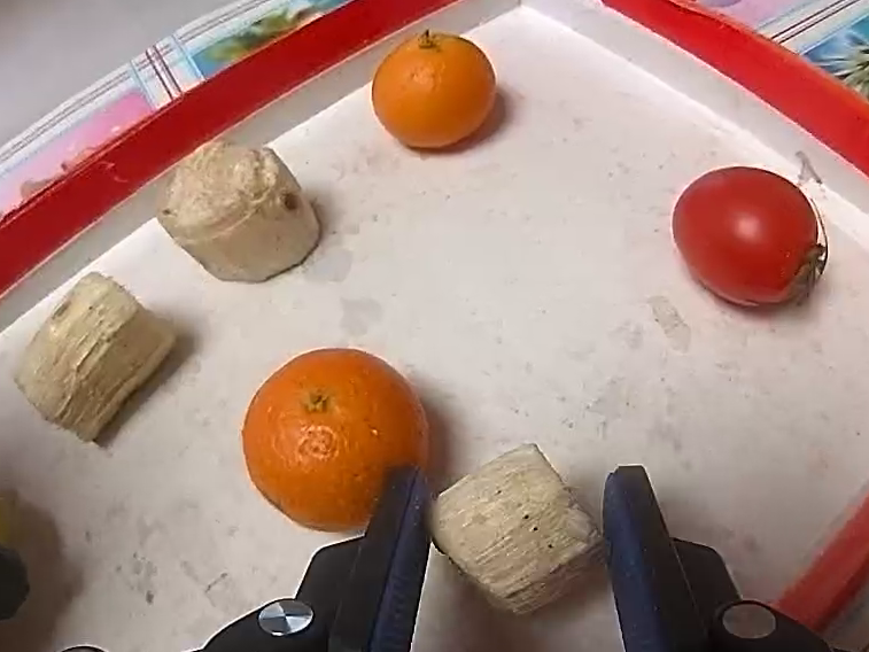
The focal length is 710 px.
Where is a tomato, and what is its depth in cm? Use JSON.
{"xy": [745, 233], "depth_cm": 14.4}
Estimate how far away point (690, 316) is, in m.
0.16
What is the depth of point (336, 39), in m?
0.21
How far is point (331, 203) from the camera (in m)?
0.19
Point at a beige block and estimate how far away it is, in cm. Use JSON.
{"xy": [101, 341], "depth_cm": 14.3}
